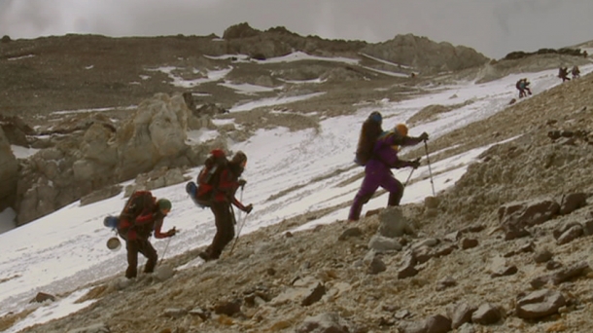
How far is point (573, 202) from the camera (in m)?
5.430
